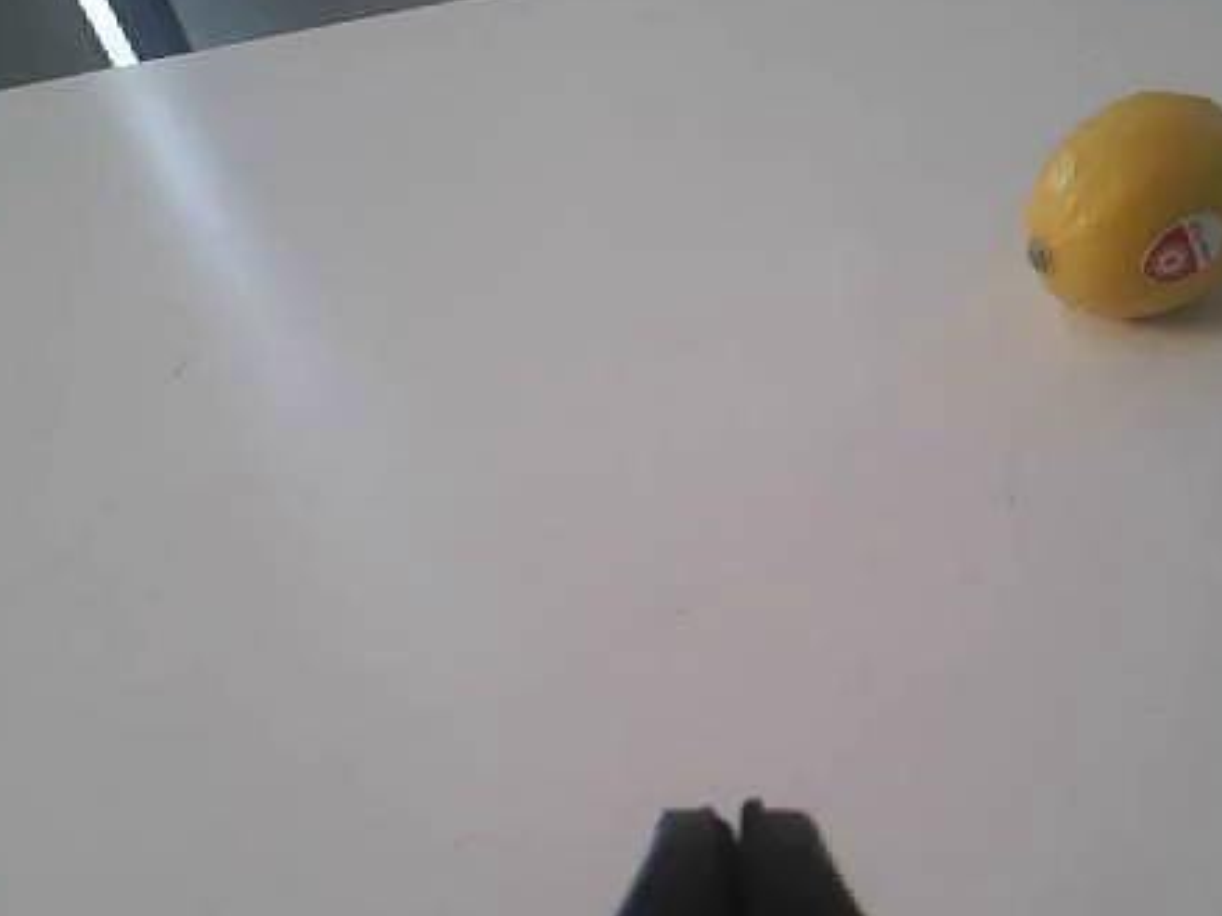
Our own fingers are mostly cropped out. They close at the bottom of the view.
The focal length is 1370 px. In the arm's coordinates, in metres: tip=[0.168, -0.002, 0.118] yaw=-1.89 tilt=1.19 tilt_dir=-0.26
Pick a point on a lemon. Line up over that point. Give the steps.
Lemon: at (1145, 204)
Spot straight below the gripper: below the picture
Offset right in the picture ≈ 0.095 m
Offset up in the picture ≈ 0.244 m
Picture right, in the arm's axes = (cos(yaw), sin(yaw)) = (cos(-1.89), sin(-1.89)) = (-0.314, -0.949)
Picture up, in the arm's axes = (-sin(yaw), cos(yaw)) = (0.949, -0.314)
Move = offset right × picture right + offset up × picture up = 0.095 × (-0.314, -0.949) + 0.244 × (0.949, -0.314) = (0.202, -0.167) m
Goal = tip + move = (0.168, -0.002) + (0.202, -0.167) = (0.370, -0.169) m
Length of the move = √(0.202² + (-0.167)²) = 0.262 m
Already lined up (within 0.02 m)? 0.262 ≥ 0.02, so no
